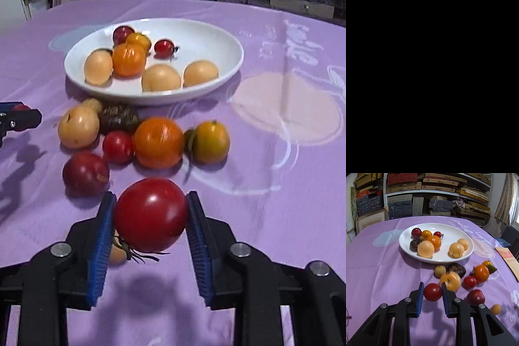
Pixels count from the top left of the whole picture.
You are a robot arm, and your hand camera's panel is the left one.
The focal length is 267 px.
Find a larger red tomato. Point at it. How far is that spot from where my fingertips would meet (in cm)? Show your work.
Where the fingertips would meet: at (151, 206), depth: about 12.9 cm
Larger red tomato: at (151, 214), depth: about 10.0 cm
Forward = object depth - fingertip depth = 10.0 - 12.9 = -2.9 cm
Right of the fingertips: about 0.0 cm
Down from the fingertips: about -0.5 cm
Total distance = sqrt(forward^2 + right^2 + down^2) = sqrt((-2.9)^2 + 0.0^2 + (-0.5)^2) = 2.9 cm
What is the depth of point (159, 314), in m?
0.15
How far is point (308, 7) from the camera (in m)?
1.05
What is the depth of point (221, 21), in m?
0.55
